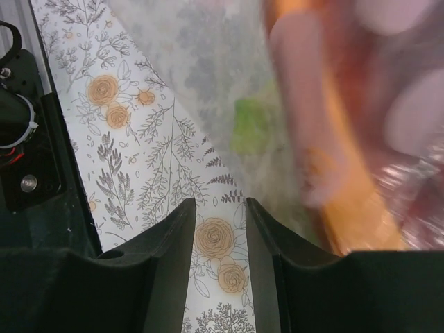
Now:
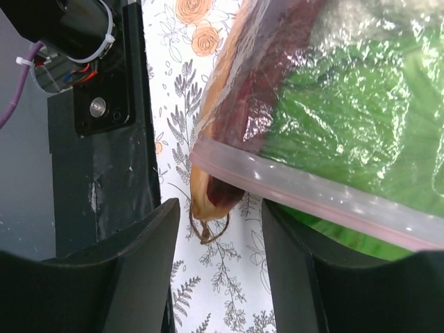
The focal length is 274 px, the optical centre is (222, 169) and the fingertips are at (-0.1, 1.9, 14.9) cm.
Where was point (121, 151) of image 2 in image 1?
[57, 217]
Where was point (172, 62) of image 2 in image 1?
[92, 136]
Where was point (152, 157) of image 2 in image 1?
[88, 214]
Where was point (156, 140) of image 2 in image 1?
[89, 200]
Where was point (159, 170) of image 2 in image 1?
[96, 224]
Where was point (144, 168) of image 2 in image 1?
[82, 226]
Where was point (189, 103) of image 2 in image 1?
[112, 165]
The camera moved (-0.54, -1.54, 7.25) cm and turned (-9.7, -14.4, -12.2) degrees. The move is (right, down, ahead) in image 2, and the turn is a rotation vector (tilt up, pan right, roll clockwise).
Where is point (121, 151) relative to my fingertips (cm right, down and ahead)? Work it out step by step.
In image 1: (57, 217)
Lens distortion: small, but the shift is too small to rely on once the turn is undone
Depth by eye: about 26.3 cm
Right of the camera = (x - centre x) * depth / focal length = (121 - 222) * 26.3 / 274 = -9.7 cm
Down from the camera = (y - centre y) * depth / focal length = (151 - 169) * 26.3 / 274 = -1.7 cm
Offset = (right, down, depth) - fingertips = (-9.7, -1.7, 26.3) - (-0.1, 1.9, 14.9) = (-9.6, -3.6, 11.4) cm
Between the fingers? no
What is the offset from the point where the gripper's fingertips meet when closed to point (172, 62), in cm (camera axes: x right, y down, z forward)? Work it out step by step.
In image 1: (92, 136)
Lens distortion: small
Without the rotation = (92, 136) rotated by (9.7, 14.4, 12.2) degrees = (179, 73)
Parallax in y = 73 - 62 = 11 px
Pixels from centre = 73 - 169 = -96 px
Depth = (focal length * move down - pixels from centre * move ahead) / parallax = (274 * (-1.54) - (-96) * 7.25) / 11 = (-421.96 - (-696)) / 11 = 274.04 / 11 = 24.9 cm
Right of the camera = (x - centre x) * depth / focal length = (172 - 222) * 24.9 / 274 = -4.5 cm
Down from the camera = (y - centre y) * depth / focal length = (62 - 169) * 24.9 / 274 = -9.7 cm
Offset = (right, down, depth) - fingertips = (-4.5, -9.7, 24.9) - (-0.1, 1.9, 14.9) = (-4.4, -11.6, 10.0) cm
Between the fingers? no
